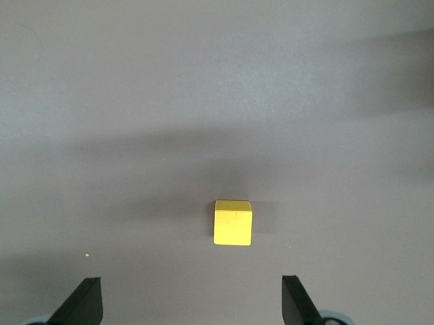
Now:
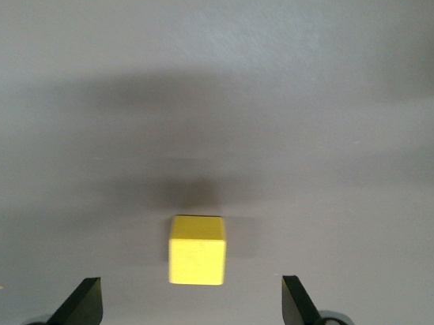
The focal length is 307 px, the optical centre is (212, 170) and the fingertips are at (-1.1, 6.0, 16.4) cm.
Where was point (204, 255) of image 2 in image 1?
[238, 222]
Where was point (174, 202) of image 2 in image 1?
[214, 190]
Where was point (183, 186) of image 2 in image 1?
[221, 178]
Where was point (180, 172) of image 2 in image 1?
[220, 168]
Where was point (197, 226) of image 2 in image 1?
[232, 204]
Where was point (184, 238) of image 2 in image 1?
[223, 210]
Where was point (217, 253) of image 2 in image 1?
[247, 221]
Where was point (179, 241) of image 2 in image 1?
[219, 212]
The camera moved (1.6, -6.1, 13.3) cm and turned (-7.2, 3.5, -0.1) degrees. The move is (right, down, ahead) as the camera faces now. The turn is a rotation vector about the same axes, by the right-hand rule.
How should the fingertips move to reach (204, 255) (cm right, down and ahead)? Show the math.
In image 1: (238, 222)
Lens distortion: small
Corrected for the turn = (238, 222) rotated by (7.2, -3.5, 0.1) degrees = (219, 183)
Shift in y = 183 − 255 = -72 px
Pixels from centre = 183 − 170 = 13 px
Depth = (focal length × move down − pixels from centre × move ahead) / shift = (307 × (-6.1) − 13 × 13.3) / (-72) = (-1872.7 − 172.9) / (-72) = -2045.6 / (-72) = 28.4 cm
Right of the camera = (x − centre x) × depth / focal length = (204 − 212) × 28.4 / 307 = -0.7 cm
Down from the camera = (y − centre y) × depth / focal length = (255 − 170) × 28.4 / 307 = 7.9 cm
From the fingertips = (right, down, depth) − fingertips = (-0.7, 7.9, 28.4) − (-1.1, 6.0, 16.4) = (0.4, 1.9, 12.0) cm
Between the fingers? no
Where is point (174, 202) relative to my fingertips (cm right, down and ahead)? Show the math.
In image 1: (214, 190)
Lens distortion: small
Corrected for the turn = (214, 190) rotated by (7.2, -3.5, 0.1) degrees = (195, 151)
Shift in y = 151 − 202 = -51 px
Pixels from centre = 151 − 170 = -19 px
Depth = (focal length × move down − pixels from centre × move ahead) / shift = (307 × (-6.1) − (-19) × 13.3) / (-51) = (-1872.7 − (-252.7)) / (-51) = -1620 / (-51) = 31.8 cm
Right of the camera = (x − centre x) × depth / focal length = (174 − 212) × 31.8 / 307 = -3.9 cm
Down from the camera = (y − centre y) × depth / focal length = (202 − 170) × 31.8 / 307 = 3.3 cm
From the fingertips = (right, down, depth) − fingertips = (-3.9, 3.3, 31.8) − (-1.1, 6.0, 16.4) = (-2.8, -2.7, 15.4) cm
Between the fingers? no
